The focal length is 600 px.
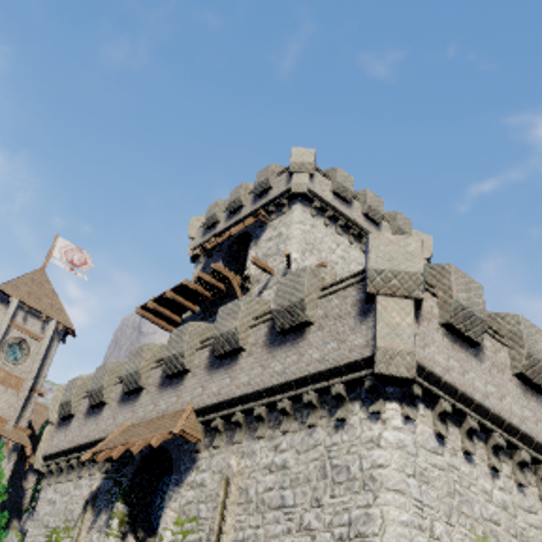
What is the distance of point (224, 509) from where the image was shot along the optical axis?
58.3 ft

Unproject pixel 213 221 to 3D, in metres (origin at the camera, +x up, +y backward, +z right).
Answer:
(3.44, -39.62, -3.96)

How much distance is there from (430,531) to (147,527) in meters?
10.7

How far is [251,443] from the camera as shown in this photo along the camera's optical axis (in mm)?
18478

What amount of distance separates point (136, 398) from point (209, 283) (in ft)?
36.1

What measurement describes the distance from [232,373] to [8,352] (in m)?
28.3

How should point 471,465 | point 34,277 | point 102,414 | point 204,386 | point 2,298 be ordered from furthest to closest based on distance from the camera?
1. point 34,277
2. point 2,298
3. point 102,414
4. point 204,386
5. point 471,465

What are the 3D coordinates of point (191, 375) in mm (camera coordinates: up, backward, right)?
(-3562, -21983, -2998)

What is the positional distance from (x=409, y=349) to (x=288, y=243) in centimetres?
1778

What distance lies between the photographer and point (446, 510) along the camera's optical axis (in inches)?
600

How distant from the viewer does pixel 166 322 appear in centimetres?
3943

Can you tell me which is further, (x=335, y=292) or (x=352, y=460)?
(x=335, y=292)

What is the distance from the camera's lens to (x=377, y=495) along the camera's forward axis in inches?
575

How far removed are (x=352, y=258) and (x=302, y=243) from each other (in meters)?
3.98

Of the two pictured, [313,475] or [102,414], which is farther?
[102,414]

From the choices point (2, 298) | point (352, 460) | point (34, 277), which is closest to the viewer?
point (352, 460)

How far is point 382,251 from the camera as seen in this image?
1695 cm

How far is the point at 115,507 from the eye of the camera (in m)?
21.9

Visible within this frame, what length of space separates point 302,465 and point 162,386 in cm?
811

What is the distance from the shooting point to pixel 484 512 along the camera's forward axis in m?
16.2

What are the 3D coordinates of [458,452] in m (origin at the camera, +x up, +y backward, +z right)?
(-4.13, -16.36, 4.22)

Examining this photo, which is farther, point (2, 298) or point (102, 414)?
point (2, 298)

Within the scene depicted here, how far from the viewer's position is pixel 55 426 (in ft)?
95.9
